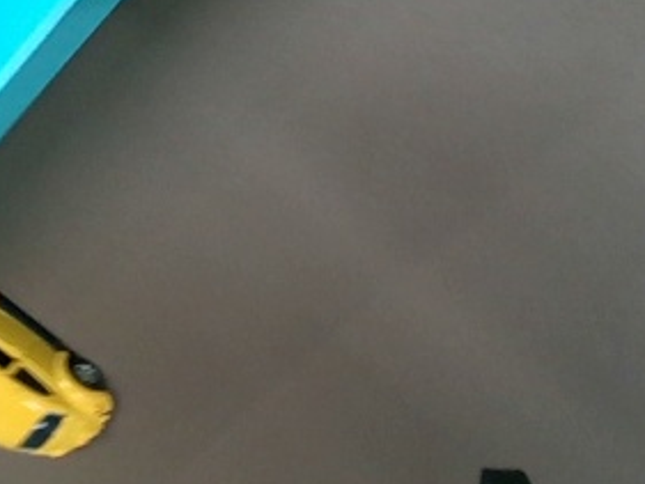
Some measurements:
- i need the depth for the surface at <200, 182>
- about 37.6 centimeters
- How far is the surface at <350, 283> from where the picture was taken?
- about 38.5 centimeters
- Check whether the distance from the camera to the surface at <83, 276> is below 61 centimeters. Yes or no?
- yes
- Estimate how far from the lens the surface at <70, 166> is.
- about 38.0 centimeters
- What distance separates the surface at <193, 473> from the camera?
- about 42.8 centimeters
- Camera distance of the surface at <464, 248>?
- about 37.4 centimeters
